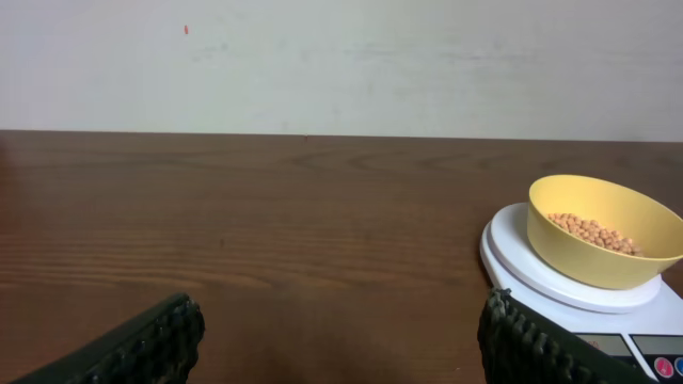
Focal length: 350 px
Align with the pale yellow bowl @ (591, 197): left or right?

right

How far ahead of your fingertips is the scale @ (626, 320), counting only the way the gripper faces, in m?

0.131

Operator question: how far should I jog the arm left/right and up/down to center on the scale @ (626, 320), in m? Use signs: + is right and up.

(+0.225, -0.140)

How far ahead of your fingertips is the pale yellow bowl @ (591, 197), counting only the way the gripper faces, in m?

0.234

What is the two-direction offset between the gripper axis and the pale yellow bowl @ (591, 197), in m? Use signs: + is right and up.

(+0.246, -0.083)

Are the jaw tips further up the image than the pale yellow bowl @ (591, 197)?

no

